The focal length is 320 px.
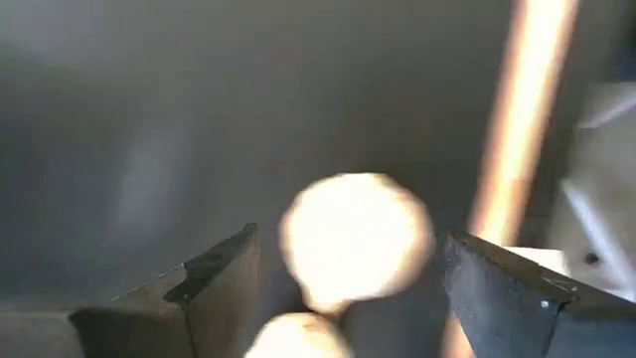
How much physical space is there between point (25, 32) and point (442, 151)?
0.567 feet

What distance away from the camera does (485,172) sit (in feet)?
0.459

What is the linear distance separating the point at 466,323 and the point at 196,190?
116 millimetres

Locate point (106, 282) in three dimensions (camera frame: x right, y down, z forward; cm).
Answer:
(-10.6, 5.0, 15.8)

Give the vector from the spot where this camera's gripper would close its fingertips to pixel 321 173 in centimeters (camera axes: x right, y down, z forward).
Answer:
(-1.0, -2.3, 3.1)

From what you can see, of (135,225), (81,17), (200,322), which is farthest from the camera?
(135,225)

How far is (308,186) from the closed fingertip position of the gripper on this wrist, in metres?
0.040

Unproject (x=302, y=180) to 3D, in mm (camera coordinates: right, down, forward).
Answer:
(-8, -1, 141)

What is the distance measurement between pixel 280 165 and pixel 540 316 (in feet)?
0.340

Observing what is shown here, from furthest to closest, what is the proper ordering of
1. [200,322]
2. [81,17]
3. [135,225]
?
[135,225] → [81,17] → [200,322]

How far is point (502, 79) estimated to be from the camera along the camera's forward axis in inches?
5.05

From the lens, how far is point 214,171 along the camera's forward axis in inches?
5.51

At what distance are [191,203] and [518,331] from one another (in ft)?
0.421

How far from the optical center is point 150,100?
131 mm

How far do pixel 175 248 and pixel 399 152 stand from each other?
4.43 inches

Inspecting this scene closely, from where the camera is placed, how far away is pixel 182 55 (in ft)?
0.413

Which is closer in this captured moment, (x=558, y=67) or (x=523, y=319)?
(x=523, y=319)

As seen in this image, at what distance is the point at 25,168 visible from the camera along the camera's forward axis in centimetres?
14.1

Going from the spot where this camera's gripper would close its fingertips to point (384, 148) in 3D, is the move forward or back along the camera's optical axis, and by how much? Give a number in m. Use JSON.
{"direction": "forward", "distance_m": 0.027}

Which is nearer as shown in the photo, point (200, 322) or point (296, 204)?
point (200, 322)

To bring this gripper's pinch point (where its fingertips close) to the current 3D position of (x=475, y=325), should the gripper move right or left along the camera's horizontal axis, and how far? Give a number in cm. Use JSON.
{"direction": "right", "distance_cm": 3.0}

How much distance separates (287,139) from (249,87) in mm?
26

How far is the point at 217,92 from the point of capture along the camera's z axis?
0.427 feet

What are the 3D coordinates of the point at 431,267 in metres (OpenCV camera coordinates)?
(0.053, 0.041, 0.155)

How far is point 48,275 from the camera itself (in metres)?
0.157

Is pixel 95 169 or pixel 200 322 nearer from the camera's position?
pixel 200 322

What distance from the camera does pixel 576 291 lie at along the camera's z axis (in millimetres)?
61
